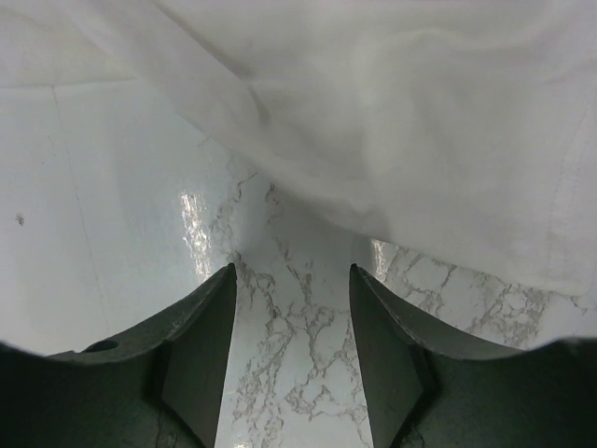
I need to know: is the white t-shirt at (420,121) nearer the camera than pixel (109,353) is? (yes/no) No
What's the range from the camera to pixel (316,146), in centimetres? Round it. Around 15 centimetres
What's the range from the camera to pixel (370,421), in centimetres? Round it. Around 11 centimetres
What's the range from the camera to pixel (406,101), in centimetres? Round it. Around 14 centimetres
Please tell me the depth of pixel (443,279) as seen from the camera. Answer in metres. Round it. Around 0.15 metres
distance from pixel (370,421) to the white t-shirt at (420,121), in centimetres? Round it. Around 11 centimetres
